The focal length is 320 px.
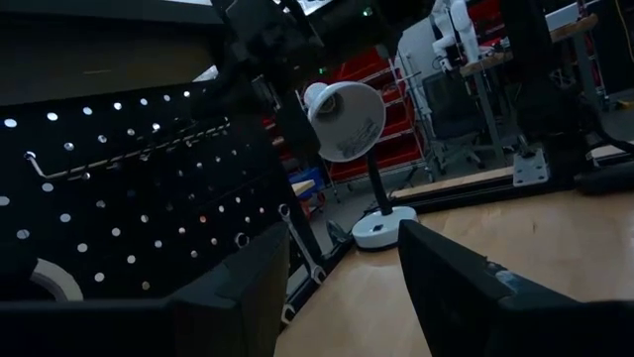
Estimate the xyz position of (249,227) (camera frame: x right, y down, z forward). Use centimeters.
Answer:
(-10.0, 6.6, 46.0)

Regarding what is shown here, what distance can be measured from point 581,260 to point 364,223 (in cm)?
34.2

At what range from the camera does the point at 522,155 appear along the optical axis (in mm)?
649

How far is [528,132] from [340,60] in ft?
1.211

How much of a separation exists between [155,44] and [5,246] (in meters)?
0.251

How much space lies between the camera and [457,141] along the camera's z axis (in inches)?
136.30

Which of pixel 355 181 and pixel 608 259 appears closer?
pixel 608 259

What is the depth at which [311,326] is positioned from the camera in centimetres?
42.2

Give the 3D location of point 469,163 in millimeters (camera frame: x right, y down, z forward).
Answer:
(1563, -191, 3327)

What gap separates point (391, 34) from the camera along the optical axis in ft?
1.008

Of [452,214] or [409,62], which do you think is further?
[409,62]

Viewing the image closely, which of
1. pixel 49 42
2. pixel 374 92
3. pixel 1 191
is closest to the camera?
pixel 1 191

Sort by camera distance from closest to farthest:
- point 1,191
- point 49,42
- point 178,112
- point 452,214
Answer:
point 1,191
point 49,42
point 178,112
point 452,214

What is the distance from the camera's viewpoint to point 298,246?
518 mm

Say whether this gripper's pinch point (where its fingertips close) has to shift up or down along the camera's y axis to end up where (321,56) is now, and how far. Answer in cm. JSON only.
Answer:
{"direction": "up", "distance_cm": 13.4}

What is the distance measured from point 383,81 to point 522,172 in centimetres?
301.4

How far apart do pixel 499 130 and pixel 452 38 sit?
1.042m

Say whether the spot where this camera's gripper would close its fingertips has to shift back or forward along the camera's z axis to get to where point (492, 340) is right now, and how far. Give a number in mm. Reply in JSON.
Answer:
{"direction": "back", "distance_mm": 48}

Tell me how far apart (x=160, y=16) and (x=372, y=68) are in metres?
3.313

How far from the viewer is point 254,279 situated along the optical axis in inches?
2.59

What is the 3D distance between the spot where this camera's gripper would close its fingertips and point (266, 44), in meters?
0.185

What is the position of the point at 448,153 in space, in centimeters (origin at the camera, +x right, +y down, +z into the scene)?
(142.8, -31.2, 353.5)

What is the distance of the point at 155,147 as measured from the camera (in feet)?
1.245

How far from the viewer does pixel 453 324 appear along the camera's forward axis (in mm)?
75

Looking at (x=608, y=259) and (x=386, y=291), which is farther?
(x=386, y=291)

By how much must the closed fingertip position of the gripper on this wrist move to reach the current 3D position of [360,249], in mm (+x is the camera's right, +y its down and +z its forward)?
(66, 107, 488)

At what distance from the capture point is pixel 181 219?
0.385 m
